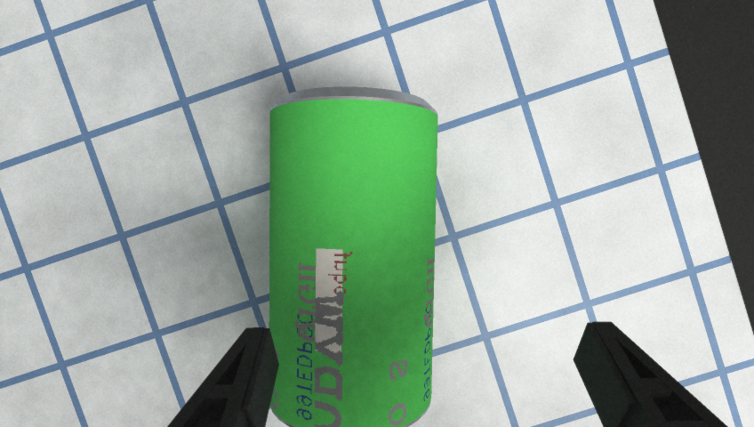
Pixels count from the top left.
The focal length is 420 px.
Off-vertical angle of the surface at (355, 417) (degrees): 82
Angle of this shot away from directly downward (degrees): 3
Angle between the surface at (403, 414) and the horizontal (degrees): 38
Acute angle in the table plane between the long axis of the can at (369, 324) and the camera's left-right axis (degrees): 89
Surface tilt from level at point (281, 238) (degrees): 46
